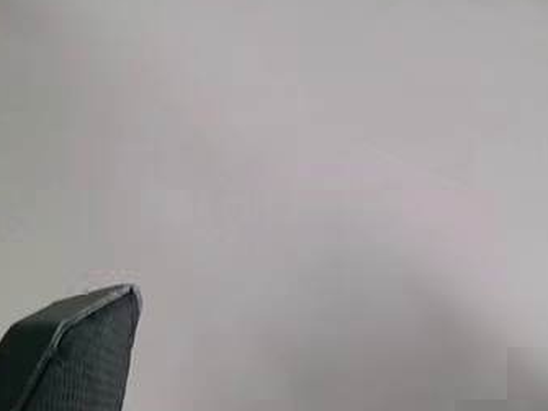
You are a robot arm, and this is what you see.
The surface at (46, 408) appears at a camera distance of 2.6 in.
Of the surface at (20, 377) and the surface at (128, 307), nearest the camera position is the surface at (20, 377).
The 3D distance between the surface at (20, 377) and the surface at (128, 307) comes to 1.3 in.
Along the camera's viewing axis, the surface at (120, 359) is 3.7 in out.
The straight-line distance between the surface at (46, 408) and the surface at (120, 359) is 1.0 in.
